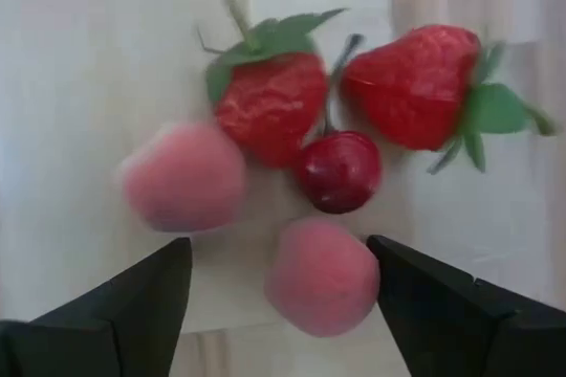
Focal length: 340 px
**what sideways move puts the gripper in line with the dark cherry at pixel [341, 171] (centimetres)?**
Right: 1.5 centimetres.

